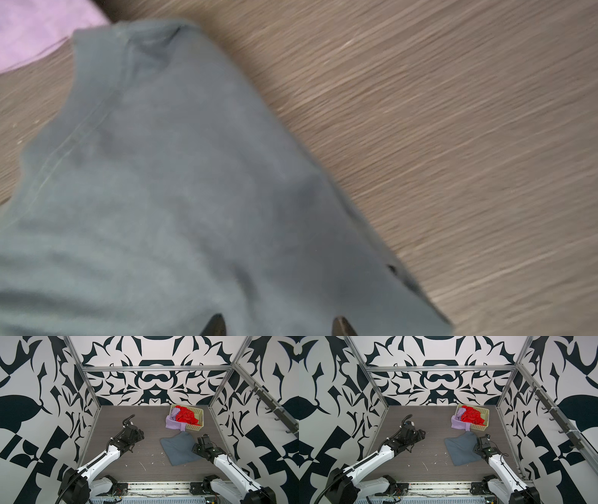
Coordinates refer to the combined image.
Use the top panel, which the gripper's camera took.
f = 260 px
> Is the cloth @ (169, 210) sitting left or right of the fingertips?
Left
> Forward gap along the approach axis between gripper tips and the cloth @ (169, 210)? Roughly is fine.
~8cm
